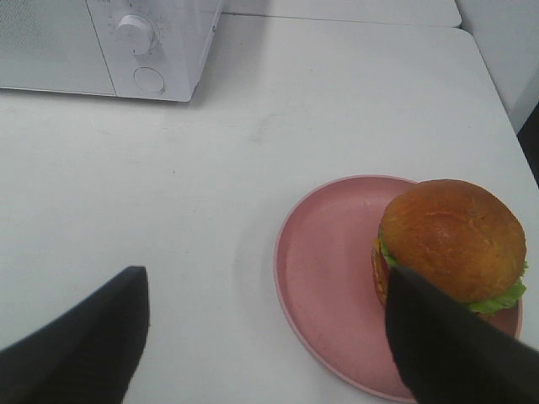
Q1. The burger located at (452, 238): nearer than 30 cm to the end effector's fingertips?
A1. Yes.

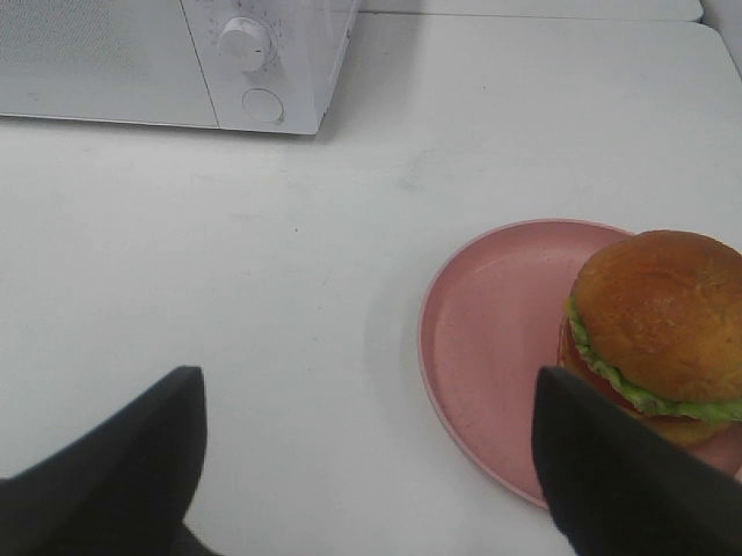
Q2. The pink plate located at (500, 336): nearer than 10 cm to the end effector's fingertips?
A2. No.

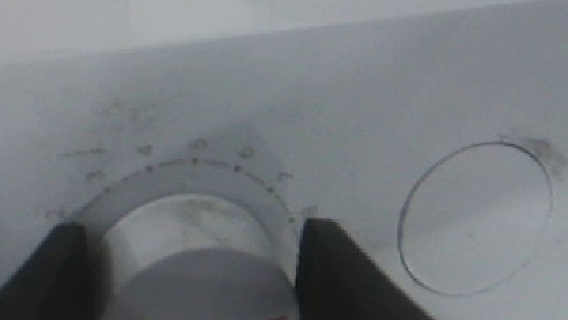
Q3. The round button located at (472, 214): nearer than 3 cm to the end effector's fingertips?
A3. No.

